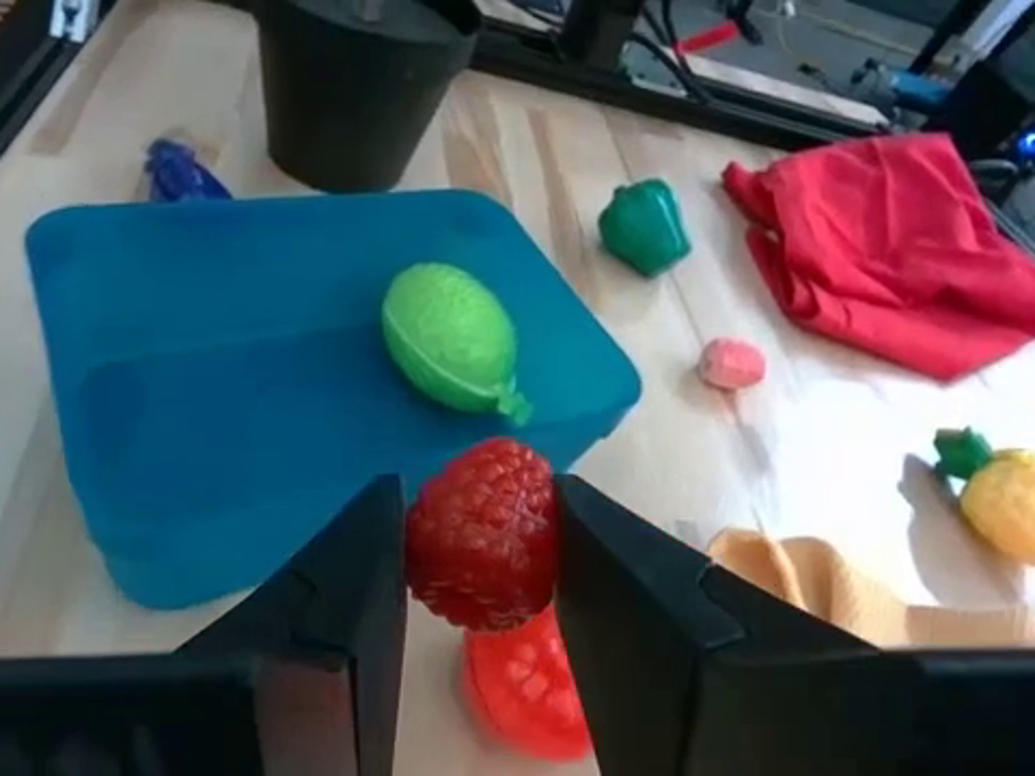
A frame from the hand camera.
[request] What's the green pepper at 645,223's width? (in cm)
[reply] Roughly 4.8 cm.
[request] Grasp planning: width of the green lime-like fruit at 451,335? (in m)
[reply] 0.050 m
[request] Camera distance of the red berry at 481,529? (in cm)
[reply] Its depth is about 9.4 cm.
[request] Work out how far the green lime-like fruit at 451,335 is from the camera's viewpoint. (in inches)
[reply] The camera is 10.8 in from the green lime-like fruit at 451,335.
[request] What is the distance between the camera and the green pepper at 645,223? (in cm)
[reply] 39.9 cm, roughly.
